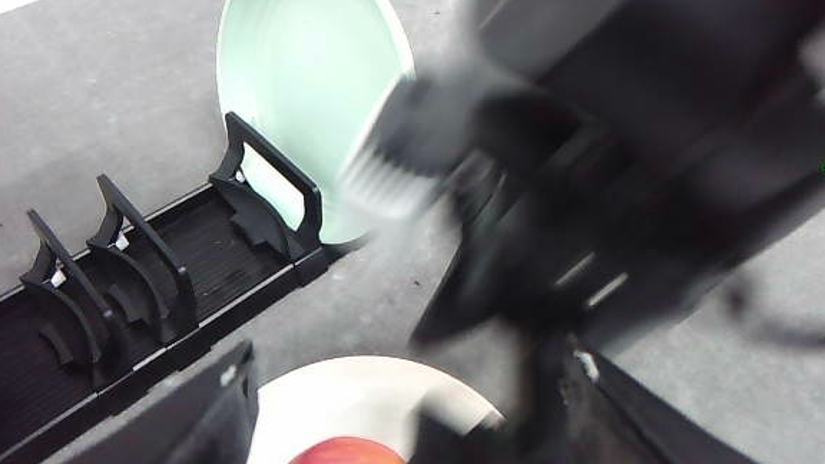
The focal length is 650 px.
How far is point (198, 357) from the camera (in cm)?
42.3
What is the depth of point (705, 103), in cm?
15.1
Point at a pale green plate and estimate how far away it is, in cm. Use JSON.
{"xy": [312, 52], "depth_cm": 45.8}
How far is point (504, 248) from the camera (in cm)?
19.2
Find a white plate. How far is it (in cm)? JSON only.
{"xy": [354, 395], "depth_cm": 40.0}
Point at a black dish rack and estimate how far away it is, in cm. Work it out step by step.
Location: (102, 321)
Edge pixels: (27, 214), (147, 389)
Size in the image = sqrt((147 - 27)^2 + (389 - 214)^2) = 212 px
Real size: about 13.0 cm
Depth = focal length * real size / size in the image = 650 * 13.0 / 212 = 39.9 cm
